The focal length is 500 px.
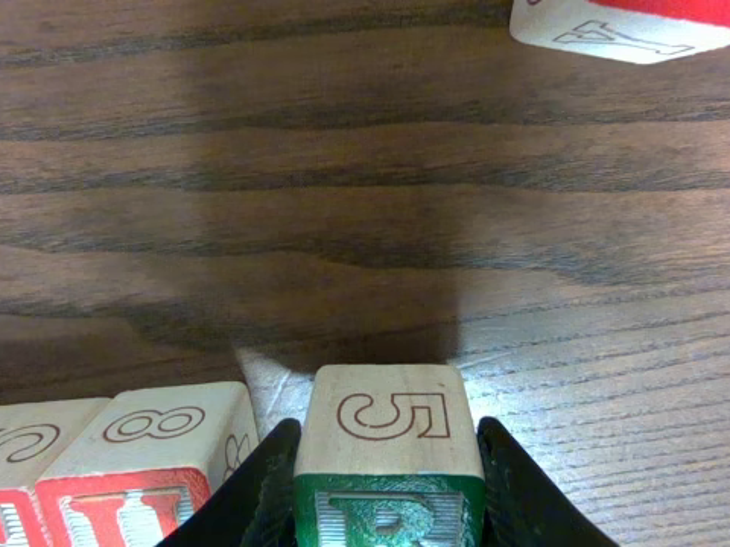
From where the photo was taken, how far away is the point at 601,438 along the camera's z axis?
116 mm

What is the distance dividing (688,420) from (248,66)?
4.96 inches

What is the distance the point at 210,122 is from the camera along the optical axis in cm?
9.7

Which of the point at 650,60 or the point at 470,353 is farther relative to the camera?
the point at 470,353

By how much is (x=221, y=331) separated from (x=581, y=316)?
3.13 inches

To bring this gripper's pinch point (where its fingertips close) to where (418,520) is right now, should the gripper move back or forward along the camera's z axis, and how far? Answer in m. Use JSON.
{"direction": "back", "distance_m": 0.020}

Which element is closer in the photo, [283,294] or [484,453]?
[484,453]

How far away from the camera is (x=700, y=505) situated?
0.12 m

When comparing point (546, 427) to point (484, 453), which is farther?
point (546, 427)

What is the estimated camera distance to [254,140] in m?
0.10

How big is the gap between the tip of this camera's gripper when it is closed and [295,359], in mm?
28

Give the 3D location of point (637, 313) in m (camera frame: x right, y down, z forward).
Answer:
(0.061, 0.009, 0.108)

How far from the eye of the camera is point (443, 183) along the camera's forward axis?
0.10 meters

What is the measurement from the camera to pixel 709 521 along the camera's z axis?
0.405 feet

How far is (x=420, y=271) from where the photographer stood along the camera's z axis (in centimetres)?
10.5

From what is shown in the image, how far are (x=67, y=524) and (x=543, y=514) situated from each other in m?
0.08

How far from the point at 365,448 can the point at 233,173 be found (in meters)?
0.06

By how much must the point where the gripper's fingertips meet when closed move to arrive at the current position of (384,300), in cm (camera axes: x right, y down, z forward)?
(0.2, -2.8, 1.2)

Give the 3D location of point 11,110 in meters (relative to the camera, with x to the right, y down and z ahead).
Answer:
(-0.068, -0.032, 0.096)

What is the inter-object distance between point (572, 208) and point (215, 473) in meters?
0.09

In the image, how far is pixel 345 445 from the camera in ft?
0.26

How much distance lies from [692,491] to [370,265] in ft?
0.33

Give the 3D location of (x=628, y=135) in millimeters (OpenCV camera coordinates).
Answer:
(53, -28, 97)

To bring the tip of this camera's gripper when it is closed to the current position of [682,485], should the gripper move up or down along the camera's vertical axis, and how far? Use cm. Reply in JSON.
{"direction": "down", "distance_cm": 1.9}

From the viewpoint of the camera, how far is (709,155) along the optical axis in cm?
9.8
